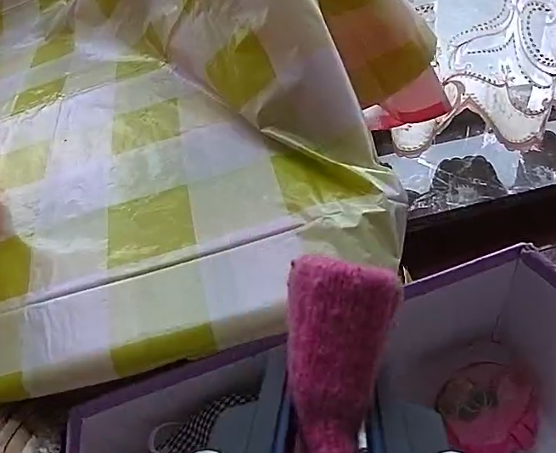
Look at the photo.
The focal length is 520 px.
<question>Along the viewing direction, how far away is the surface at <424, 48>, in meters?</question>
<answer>About 0.477 meters from the camera.</answer>
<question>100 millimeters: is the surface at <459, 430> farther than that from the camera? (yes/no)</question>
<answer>yes</answer>
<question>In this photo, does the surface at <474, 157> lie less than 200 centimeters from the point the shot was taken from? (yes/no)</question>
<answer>yes</answer>
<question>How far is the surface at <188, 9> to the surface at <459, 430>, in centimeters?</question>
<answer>My estimate is 38.0 centimeters.</answer>
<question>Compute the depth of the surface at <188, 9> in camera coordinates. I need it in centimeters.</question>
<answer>Close to 40.1 centimeters.</answer>
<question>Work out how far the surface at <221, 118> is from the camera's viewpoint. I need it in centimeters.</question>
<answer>About 38.1 centimeters.</answer>
